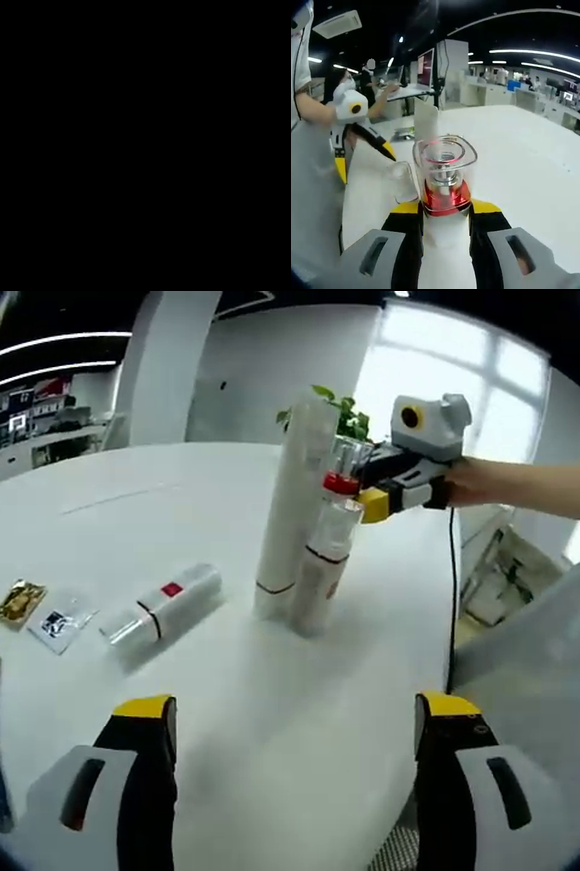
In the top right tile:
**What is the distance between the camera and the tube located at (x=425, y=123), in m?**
0.110

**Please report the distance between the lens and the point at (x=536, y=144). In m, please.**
0.380

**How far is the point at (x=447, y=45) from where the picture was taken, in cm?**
347.1

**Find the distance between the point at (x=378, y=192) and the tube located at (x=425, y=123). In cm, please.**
22.2

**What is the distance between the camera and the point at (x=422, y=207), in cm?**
9.9

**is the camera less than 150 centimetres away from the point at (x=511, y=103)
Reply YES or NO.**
NO

